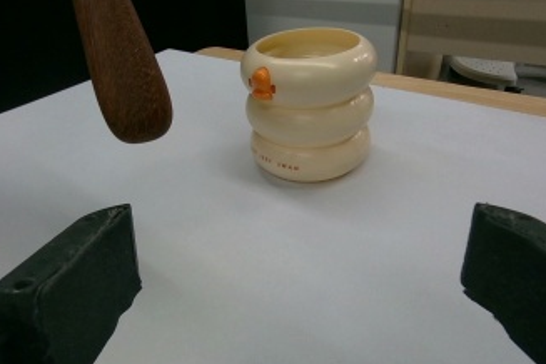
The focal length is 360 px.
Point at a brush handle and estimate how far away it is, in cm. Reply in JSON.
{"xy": [122, 64], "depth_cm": 15.0}
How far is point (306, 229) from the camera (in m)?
0.258
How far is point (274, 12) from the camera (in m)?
1.651
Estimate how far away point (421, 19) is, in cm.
131.9
